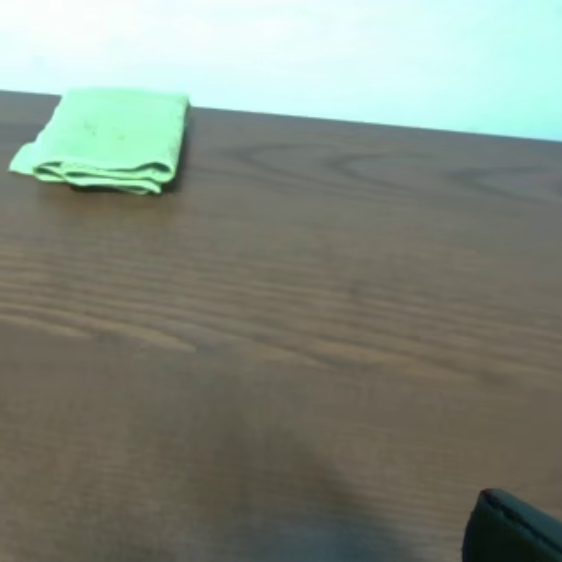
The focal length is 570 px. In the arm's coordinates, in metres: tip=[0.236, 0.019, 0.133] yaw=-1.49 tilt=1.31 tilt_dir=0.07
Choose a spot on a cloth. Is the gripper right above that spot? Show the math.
Cloth: at (109, 140)
Spot straight below the gripper: below the picture
Error right in the picture ≈ -0.068 m
Error up in the picture ≈ 0.388 m
Picture right, in the arm's axes = (cos(yaw), sin(yaw)) = (cos(-1.49), sin(-1.49)) = (0.081, -0.997)
Picture up, in the arm's axes = (-sin(yaw), cos(yaw)) = (0.997, 0.081)
Move = error right · picture right + error up · picture up = -0.068 · (0.081, -0.997) + 0.388 · (0.997, 0.081) = (0.381, 0.099) m
Target = tip + move = (0.236, 0.019) + (0.381, 0.099) = (0.617, 0.118) m
Distance to move = √(0.381² + 0.099²) = 0.394 m
Lined up (within 0.02 m)? 0.394 ≥ 0.02, so no
